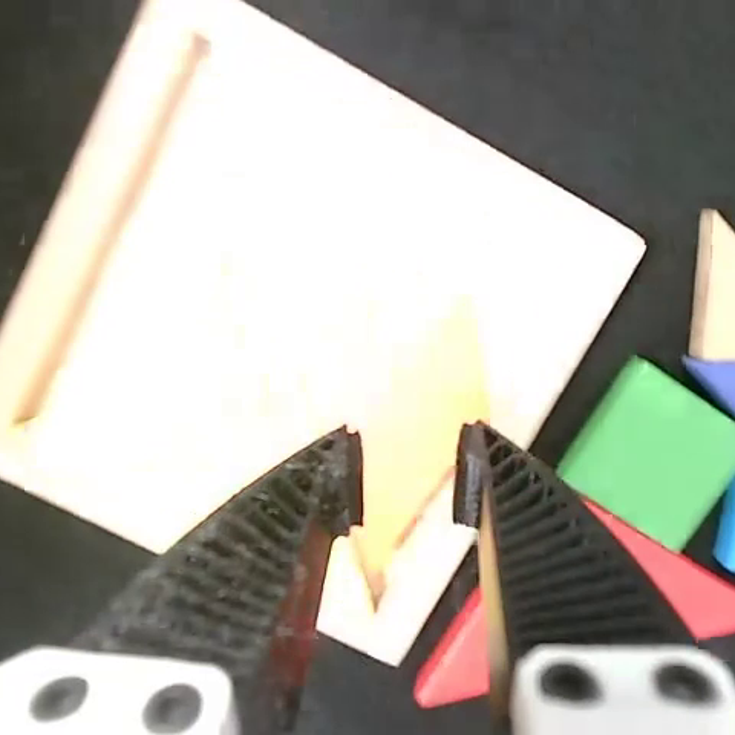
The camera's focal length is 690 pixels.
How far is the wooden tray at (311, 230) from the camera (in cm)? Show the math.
Actual span ≈ 12.5 cm
Edges: (53, 206), (527, 443)
Apparent span = √((527 - 53)² + (443 - 206)²) = 530 px
Depth = focal length · actual span / apparent span = 690 · 12.5 / 530 = 16.3 cm
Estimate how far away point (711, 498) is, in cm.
17.8
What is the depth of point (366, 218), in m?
0.167
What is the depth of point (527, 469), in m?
0.117
